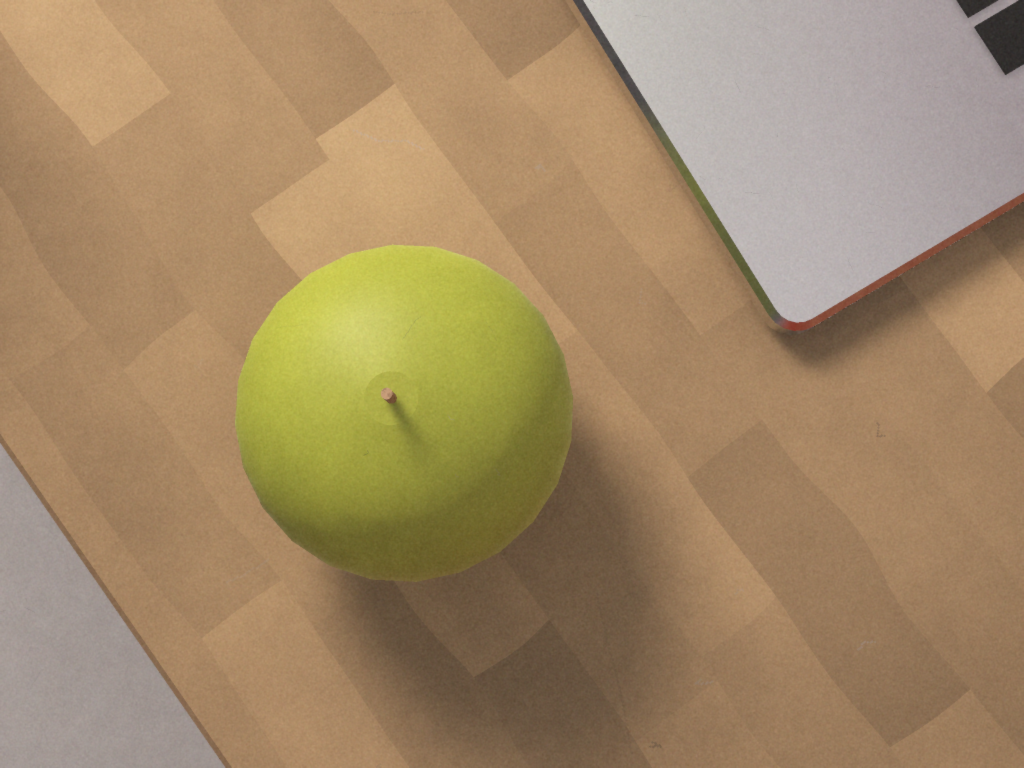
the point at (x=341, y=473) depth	0.30 m.
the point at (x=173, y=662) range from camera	0.37 m.
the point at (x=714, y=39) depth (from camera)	0.37 m.
